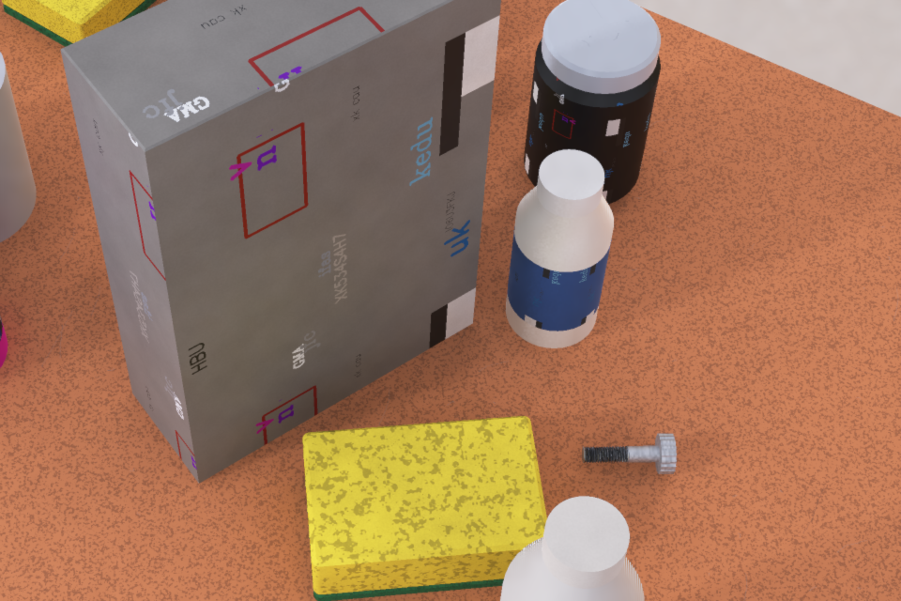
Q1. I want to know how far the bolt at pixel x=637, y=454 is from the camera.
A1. The z-distance from the camera to the bolt at pixel x=637, y=454 is 0.782 meters.

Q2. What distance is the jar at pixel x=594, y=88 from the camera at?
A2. The range from the camera to the jar at pixel x=594, y=88 is 0.809 meters.

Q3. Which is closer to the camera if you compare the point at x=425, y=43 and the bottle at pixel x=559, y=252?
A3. The nearer to the camera, of the point at x=425, y=43 and the bottle at pixel x=559, y=252, is the point at x=425, y=43.

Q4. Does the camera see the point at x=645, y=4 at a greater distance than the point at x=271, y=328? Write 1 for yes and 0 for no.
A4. 1

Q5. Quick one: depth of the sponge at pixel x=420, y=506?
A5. The picture puts the sponge at pixel x=420, y=506 at a depth of 0.734 meters.

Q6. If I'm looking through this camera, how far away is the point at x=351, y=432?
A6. From where the picture was taken, the point at x=351, y=432 is about 0.755 meters away.

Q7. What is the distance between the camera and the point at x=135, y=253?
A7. The depth of the point at x=135, y=253 is 0.669 meters.

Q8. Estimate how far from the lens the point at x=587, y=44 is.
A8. The distance between the lens and the point at x=587, y=44 is 0.812 meters.

